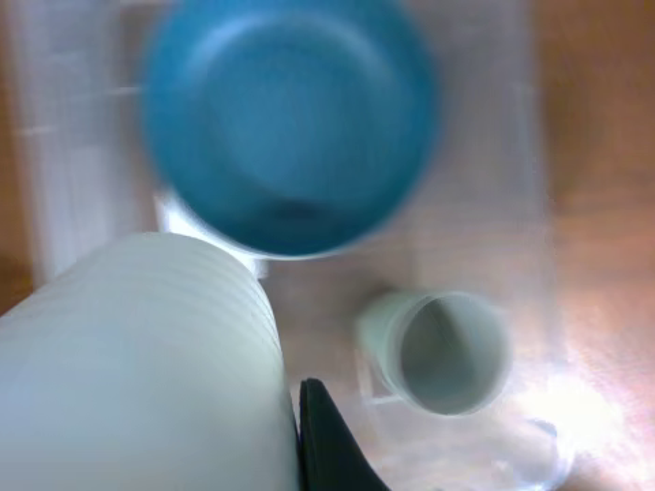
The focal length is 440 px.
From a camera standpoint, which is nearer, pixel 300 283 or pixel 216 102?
pixel 216 102

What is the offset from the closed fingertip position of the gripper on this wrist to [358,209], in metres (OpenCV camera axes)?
(0.030, -0.062, 0.248)

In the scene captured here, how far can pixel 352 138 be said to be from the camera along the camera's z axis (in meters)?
0.352

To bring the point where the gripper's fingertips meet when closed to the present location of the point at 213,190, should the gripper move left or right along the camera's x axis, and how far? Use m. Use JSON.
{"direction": "left", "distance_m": 0.079}

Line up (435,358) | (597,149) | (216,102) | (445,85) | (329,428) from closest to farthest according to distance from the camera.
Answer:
(329,428), (216,102), (435,358), (445,85), (597,149)

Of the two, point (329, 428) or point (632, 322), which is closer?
point (329, 428)

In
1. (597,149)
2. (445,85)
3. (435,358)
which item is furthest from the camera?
(597,149)

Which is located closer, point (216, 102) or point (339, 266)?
point (216, 102)

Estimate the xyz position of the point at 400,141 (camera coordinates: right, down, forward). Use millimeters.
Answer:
(55, -80, 345)

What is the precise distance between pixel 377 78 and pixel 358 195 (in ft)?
0.298

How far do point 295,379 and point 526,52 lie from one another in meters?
0.357

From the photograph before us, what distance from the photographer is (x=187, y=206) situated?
0.303 meters

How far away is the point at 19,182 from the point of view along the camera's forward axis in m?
0.333

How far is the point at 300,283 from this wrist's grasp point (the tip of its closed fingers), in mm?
278

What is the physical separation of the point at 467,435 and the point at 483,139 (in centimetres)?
26.4

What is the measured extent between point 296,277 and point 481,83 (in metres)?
0.238

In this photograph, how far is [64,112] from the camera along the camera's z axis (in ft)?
1.113

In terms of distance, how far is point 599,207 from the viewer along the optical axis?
42.5 centimetres

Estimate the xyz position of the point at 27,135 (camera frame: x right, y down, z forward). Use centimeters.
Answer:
(-23.8, -8.8, 33.4)

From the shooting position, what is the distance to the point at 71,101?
1.117 ft

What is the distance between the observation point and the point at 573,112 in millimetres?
421

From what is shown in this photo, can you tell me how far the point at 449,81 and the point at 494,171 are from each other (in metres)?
0.089

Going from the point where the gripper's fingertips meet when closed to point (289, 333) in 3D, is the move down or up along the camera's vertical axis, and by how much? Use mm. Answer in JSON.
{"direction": "down", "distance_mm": 40}

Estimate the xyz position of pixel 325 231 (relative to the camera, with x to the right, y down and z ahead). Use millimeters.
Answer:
(-2, -11, 330)

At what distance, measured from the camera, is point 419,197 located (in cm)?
39.3

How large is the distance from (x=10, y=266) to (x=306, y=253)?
23.8cm

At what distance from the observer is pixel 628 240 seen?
0.430 meters
